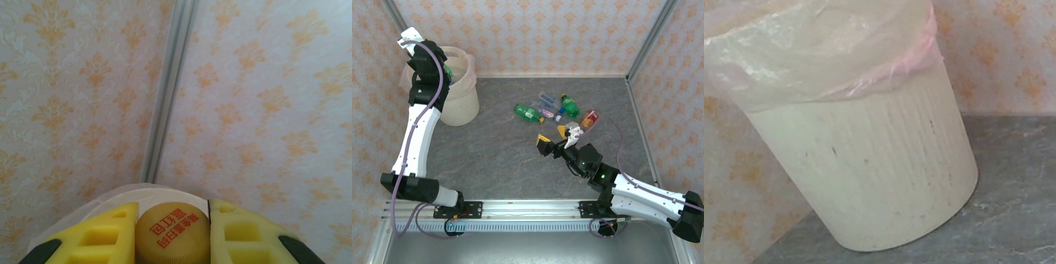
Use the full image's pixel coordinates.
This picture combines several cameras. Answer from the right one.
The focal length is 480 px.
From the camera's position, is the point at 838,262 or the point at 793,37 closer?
the point at 793,37

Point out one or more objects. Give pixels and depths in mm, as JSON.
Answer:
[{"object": "cream bin", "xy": [863, 144], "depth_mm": 521}]

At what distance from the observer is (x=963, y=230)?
0.557 meters

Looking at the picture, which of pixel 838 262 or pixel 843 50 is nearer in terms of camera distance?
pixel 843 50

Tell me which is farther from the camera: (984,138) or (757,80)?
(984,138)

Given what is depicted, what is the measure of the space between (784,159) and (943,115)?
0.191 metres

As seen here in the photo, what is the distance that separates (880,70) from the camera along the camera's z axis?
493 millimetres

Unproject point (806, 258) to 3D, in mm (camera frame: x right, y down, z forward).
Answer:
(-95, 168, 658)

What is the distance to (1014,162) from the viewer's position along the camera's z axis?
63.6 centimetres

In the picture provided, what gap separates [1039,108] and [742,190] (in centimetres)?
48.9

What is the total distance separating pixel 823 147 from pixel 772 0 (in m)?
0.267

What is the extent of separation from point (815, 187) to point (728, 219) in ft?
0.849

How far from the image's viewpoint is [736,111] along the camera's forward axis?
779 millimetres

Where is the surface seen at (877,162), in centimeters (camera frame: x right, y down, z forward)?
(-0.1, 3.4, 53.2)

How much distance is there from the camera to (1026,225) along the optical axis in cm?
51.2

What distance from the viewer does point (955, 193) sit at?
587mm

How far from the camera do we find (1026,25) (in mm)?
706

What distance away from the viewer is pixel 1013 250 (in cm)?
48.6
